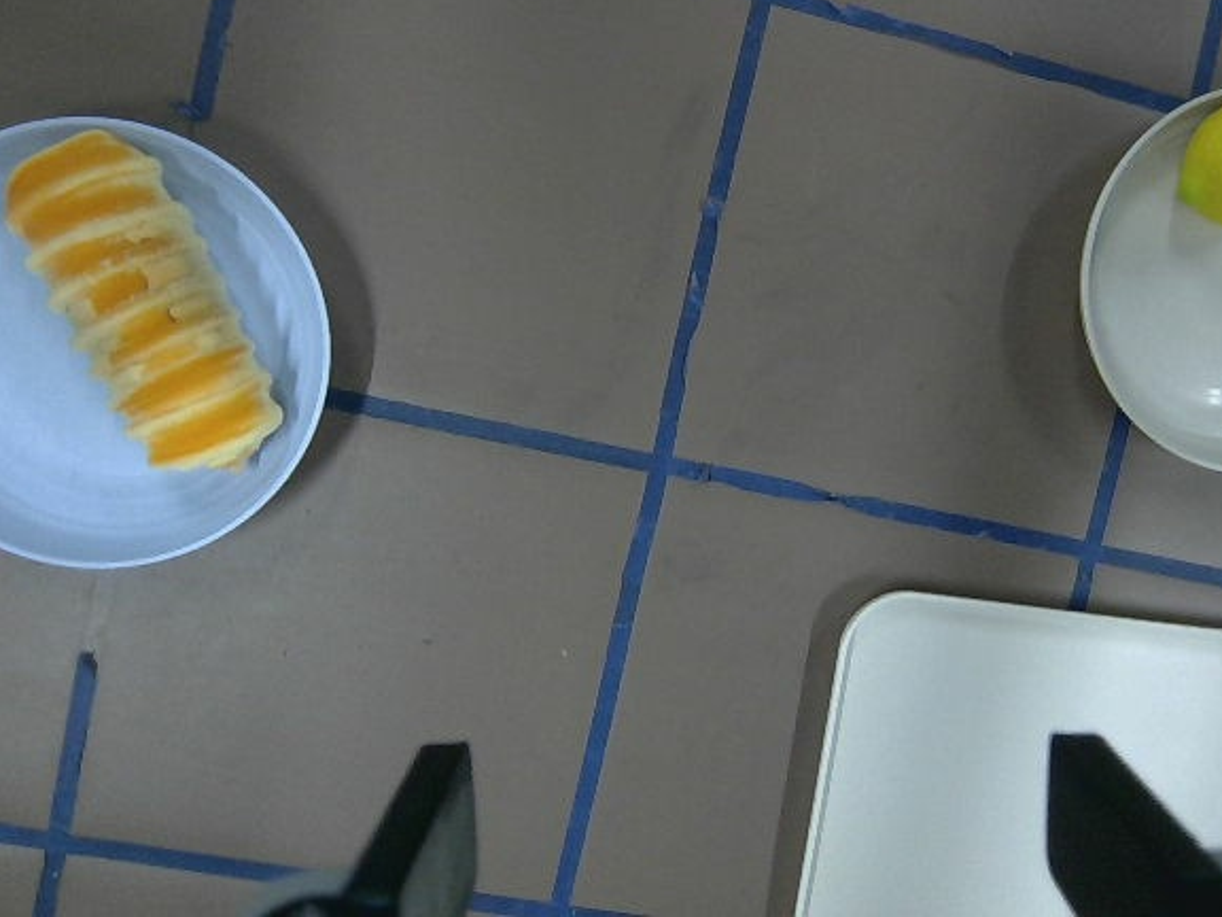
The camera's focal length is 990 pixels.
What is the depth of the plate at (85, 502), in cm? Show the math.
Physical size ≈ 18.9 cm
Opposite edges: (164, 132), (164, 559)
Apparent size = 559 - 132 = 427 px
Depth = focal length · physical size / apparent size = 990 · 18.9 / 427 = 43.8 cm
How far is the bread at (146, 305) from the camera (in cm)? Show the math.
Physical size ≈ 15.5 cm
Opposite edges: (54, 145), (240, 467)
Apparent size = √((240 - 54)² + (467 - 145)²) = 372 px
Depth = focal length · physical size / apparent size = 990 · 15.5 / 372 = 41.2 cm
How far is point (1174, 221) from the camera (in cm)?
50.7
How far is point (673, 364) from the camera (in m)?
0.49
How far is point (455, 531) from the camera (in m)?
0.48
